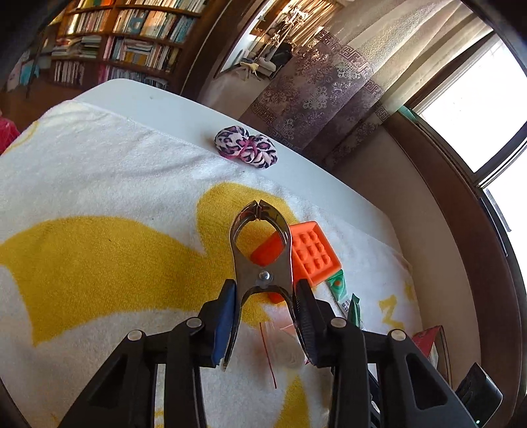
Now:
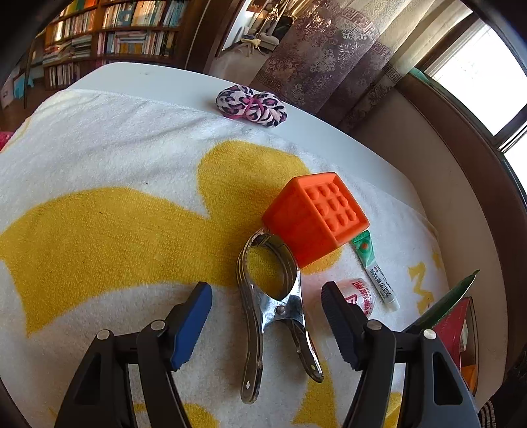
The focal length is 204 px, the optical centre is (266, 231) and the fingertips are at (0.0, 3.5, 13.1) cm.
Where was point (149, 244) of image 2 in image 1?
[154, 274]
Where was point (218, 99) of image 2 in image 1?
[217, 138]
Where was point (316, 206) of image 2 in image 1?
[297, 252]
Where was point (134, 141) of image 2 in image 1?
[140, 173]
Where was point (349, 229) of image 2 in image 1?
[324, 271]
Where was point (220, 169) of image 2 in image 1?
[216, 211]
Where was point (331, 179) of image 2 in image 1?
[311, 228]
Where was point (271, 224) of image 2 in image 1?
[258, 263]
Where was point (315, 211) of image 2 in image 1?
[296, 256]
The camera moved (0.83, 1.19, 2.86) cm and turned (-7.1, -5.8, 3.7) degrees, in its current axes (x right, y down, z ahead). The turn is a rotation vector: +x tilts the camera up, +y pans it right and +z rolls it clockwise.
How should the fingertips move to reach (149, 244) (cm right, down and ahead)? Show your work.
Match in image 1: (154, 274)
Lens distortion: large, but it has little effect on this depth
Without the rotation = (154, 274) rotated by (7.1, 5.8, -3.7) degrees = (183, 253)
Disparity in x = 183 - 149 = 34 px
Pixels from centre = 183 - 266 = -83 px
Depth = (focal length * move right - pixels from centre * move ahead) / disparity = (204 * 0.83 - (-83) * 2.86) / 34 = (169.32 - (-237.38)) / 34 = 406.7 / 34 = 12.0 cm
Right of the camera: about -7.9 cm
Down from the camera: about 0.8 cm
From the fingertips = (right, down, depth) - fingertips = (-7.9, 0.8, 12.0) - (0.0, 3.5, 13.1) = (-7.9, -2.7, -1.1) cm
Is that point where the fingertips would close? no
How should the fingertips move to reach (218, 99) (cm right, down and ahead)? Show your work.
Match in image 1: (217, 138)
Lens distortion: too large to triangulate
Estimated depth: about 20.4 cm
Right of the camera: about -5.9 cm
Down from the camera: about -16.1 cm
From the fingertips = (right, down, depth) - fingertips = (-5.9, -16.1, 20.4) - (0.0, 3.5, 13.1) = (-5.9, -19.6, 7.3) cm
Is that point where the fingertips would close? no
